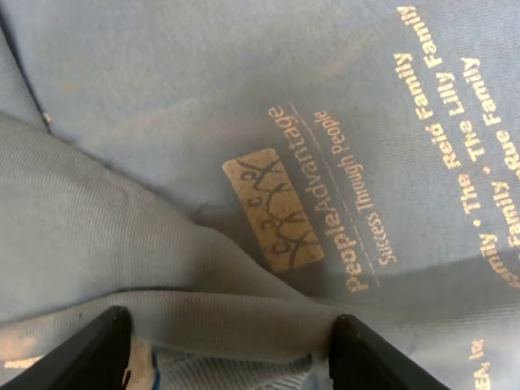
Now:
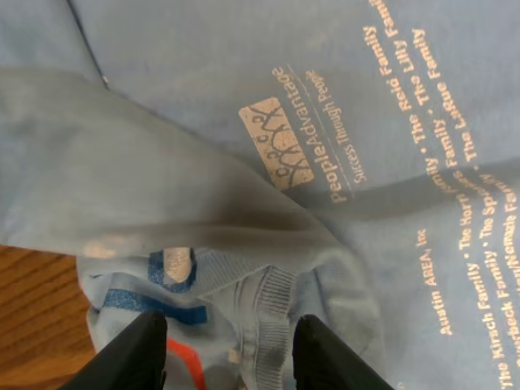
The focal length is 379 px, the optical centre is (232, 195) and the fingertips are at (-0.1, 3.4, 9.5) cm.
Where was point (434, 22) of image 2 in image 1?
[493, 49]
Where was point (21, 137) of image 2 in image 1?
out of view
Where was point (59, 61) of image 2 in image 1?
out of view
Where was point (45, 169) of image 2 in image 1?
out of view
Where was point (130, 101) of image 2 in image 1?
[77, 148]
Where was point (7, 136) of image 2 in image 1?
out of view
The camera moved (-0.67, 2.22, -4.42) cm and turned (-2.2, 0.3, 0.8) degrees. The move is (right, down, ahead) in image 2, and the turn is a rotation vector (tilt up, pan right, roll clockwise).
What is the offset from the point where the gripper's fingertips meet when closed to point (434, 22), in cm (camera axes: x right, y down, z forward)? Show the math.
Match in image 1: (493, 49)
Lens distortion: small
Without the rotation = (493, 49) rotated by (2.2, -0.3, -0.8) degrees = (492, 29)
Disparity in x = 492 - 434 = 58 px
Pixels from centre = 492 - 232 = 260 px
Depth = (focal length * move right - pixels from centre * move ahead) / disparity = (379 * (-0.67) - 260 * (-4.42)) / 58 = (-253.93 - (-1149.2)) / 58 = 895.27 / 58 = 15.4 cm
Right of the camera = (x - centre x) * depth / focal length = (434 - 232) * 15.4 / 379 = 8.2 cm
Down from the camera = (y - centre y) * depth / focal length = (22 - 195) * 15.4 / 379 = -7.0 cm
From the fingertips = (right, down, depth) - fingertips = (8.2, -7.0, 15.4) - (-0.1, 3.4, 9.5) = (8.3, -10.4, 5.9) cm
Between the fingers? no
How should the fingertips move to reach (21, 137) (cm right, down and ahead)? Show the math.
Match in image 1: out of view, so can't triangulate
Depth ~ 15.9 cm
Right of the camera = (x - centre x) * depth / focal length = (21 - 232) * 15.9 / 379 = -8.9 cm
Down from the camera = (y - centre y) * depth / focal length = (137 - 195) * 15.9 / 379 = -2.4 cm
From the fingertips = (right, down, depth) - fingertips = (-8.9, -2.4, 15.9) - (-0.1, 3.4, 9.5) = (-8.8, -5.8, 6.4) cm
Between the fingers? no
